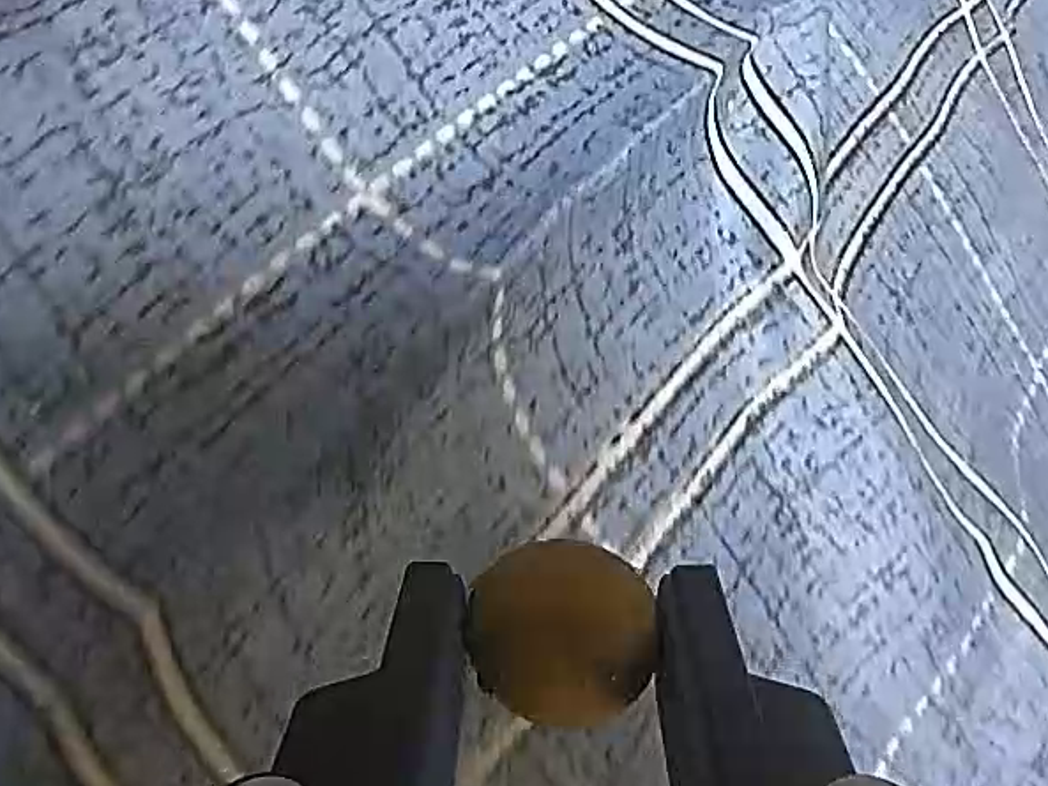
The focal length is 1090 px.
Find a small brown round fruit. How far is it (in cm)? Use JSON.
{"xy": [562, 620], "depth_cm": 11.1}
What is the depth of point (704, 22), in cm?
22.5
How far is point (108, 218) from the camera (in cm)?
13.8
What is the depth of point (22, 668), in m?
0.115
